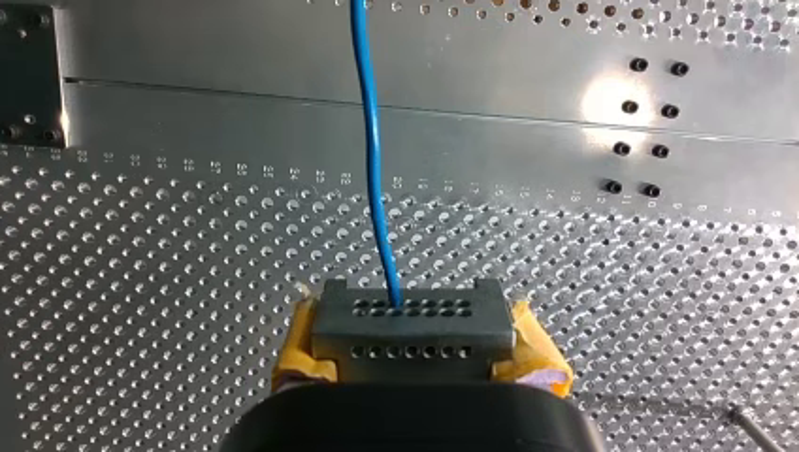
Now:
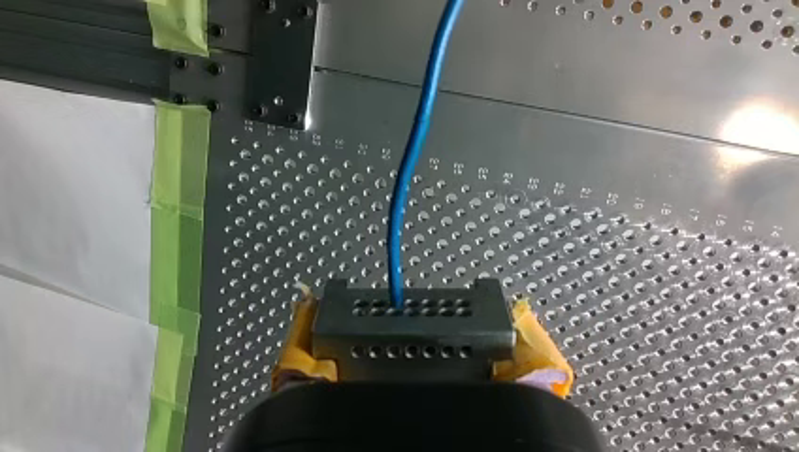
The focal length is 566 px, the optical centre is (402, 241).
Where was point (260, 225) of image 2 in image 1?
[39, 256]
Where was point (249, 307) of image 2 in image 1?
[45, 347]
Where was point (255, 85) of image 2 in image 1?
[1, 105]
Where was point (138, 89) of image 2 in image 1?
out of view
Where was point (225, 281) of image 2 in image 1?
[12, 323]
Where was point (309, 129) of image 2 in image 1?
[72, 145]
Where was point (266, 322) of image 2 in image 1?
[68, 360]
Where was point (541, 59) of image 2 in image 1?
[303, 50]
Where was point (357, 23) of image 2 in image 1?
[102, 27]
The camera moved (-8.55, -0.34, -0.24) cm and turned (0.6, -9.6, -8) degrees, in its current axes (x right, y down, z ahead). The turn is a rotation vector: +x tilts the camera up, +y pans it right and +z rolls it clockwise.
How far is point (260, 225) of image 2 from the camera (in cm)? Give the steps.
In image 1: (39, 256)
Lens distortion: small
Corrected for the turn = (39, 256) rotated by (-0.6, 9.6, 8) degrees = (162, 220)
Disparity in x = 162 - 260 = -98 px
Pixels from centre = 162 - 402 = -240 px
Depth = (focal length · move right - pixels from centre · move ahead) / disparity = (566 · (-8.55) - (-240) · (-0.24)) / (-98) = (-4839.3 - 57.6) / (-98) = -4896.9 / (-98) = 50.0 cm
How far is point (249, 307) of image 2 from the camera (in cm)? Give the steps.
In image 1: (45, 347)
Lens distortion: small
Corrected for the turn = (45, 347) rotated by (-0.6, 9.6, 8) degrees = (155, 304)
Disparity in x = 155 - 249 = -94 px
Pixels from centre = 155 - 402 = -247 px
Depth = (focal length · move right - pixels from centre · move ahead) / disparity = (566 · (-8.55) - (-247) · (-0.24)) / (-94) = (-4839.3 - 59.28) / (-94) = -4898.58 / (-94) = 52.1 cm
